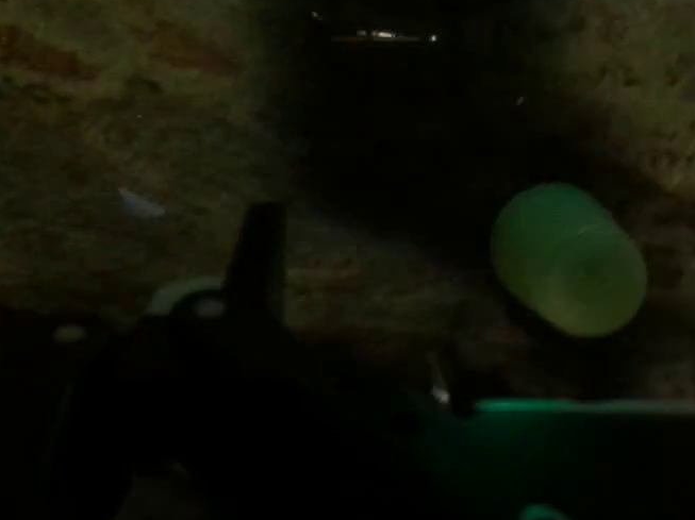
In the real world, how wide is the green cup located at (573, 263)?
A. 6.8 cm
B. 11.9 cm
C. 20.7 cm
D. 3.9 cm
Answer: A
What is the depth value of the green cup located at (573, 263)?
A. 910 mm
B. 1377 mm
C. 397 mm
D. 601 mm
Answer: C
